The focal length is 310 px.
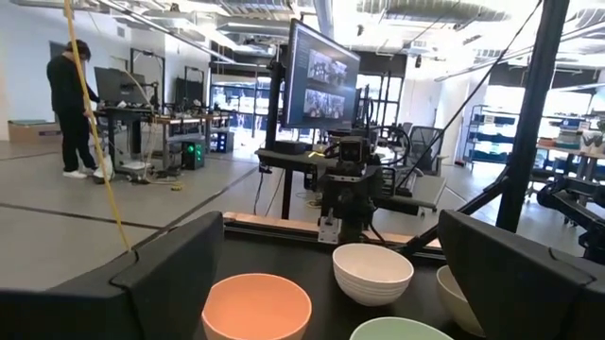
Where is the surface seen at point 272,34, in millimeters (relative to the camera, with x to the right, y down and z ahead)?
(-569, -2455, 5395)

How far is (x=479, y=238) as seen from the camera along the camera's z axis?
0.085m

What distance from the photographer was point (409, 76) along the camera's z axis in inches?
205.54

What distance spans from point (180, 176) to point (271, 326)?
166.89 inches

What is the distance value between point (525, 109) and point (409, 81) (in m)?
4.968

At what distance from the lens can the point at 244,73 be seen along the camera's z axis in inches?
214.77

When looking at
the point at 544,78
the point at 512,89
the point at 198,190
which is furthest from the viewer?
the point at 512,89

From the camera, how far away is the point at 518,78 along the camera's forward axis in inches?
195.27

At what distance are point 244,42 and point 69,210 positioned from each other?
13.147 ft

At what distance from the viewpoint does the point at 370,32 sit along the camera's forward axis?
5.130 metres

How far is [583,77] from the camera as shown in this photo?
16.076 feet

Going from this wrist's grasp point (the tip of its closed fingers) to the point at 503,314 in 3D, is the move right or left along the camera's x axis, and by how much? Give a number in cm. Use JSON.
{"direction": "right", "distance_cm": 4.1}

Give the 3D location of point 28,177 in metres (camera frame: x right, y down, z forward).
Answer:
(-3.302, 0.047, 3.622)

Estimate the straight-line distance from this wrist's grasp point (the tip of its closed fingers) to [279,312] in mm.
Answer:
401

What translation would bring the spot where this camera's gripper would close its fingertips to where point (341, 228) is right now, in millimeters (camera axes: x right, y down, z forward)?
(84, 121, 670)

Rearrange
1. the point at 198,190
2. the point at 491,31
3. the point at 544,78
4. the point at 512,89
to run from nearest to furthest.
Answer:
the point at 544,78, the point at 198,190, the point at 491,31, the point at 512,89

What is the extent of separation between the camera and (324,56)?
4.499 ft

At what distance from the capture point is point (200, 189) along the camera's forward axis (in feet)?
12.581

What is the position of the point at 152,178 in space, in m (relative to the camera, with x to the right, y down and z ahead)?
(-1.972, 0.075, 3.949)

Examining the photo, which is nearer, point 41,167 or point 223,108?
point 41,167

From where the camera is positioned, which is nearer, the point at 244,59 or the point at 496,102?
the point at 496,102

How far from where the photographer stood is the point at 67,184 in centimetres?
350.5

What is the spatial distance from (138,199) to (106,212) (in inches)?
15.64

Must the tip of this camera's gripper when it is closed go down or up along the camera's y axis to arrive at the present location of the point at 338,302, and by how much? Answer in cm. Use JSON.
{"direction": "down", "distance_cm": 21.8}

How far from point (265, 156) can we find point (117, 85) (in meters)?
3.309

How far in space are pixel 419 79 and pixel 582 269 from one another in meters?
5.727
